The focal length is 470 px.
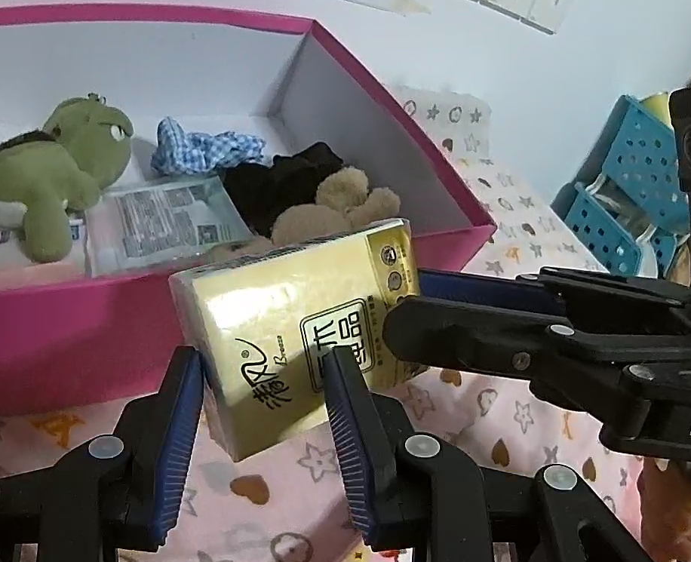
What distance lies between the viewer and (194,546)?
0.178m

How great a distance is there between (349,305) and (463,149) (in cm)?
47.7

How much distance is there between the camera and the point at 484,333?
4.60 inches

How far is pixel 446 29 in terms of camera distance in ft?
1.460

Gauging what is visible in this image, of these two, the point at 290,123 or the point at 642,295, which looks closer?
the point at 642,295

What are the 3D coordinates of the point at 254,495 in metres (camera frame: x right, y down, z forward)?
(-0.040, 0.106, 0.207)

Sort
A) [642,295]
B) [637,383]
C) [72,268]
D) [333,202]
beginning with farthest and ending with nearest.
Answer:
1. [333,202]
2. [72,268]
3. [642,295]
4. [637,383]

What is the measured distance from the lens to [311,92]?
0.364 metres

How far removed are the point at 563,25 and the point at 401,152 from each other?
427mm

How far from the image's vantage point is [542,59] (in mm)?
548

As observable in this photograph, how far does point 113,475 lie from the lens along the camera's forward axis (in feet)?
0.226

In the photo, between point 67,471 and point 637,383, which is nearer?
point 67,471

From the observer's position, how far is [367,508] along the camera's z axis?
0.244 ft

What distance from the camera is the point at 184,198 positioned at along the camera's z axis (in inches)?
10.40

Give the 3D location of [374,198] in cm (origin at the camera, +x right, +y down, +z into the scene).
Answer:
(1.7, -4.6, 25.8)

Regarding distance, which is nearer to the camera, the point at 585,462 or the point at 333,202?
the point at 333,202

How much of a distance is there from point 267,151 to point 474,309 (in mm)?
297

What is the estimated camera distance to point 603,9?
52.1 cm

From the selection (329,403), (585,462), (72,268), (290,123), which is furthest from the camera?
(290,123)

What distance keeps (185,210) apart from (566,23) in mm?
568

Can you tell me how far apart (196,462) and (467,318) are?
6.11 inches

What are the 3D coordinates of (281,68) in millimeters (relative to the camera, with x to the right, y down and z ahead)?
(-51, -183, 367)

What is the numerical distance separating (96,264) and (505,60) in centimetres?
53.1
